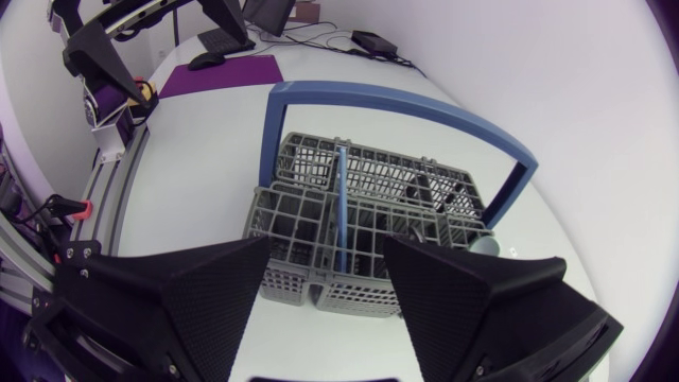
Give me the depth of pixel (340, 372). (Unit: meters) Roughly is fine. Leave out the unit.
0.19

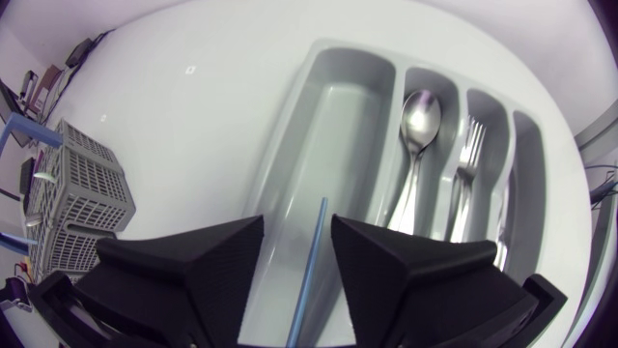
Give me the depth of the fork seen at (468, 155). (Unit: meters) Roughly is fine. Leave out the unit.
0.18

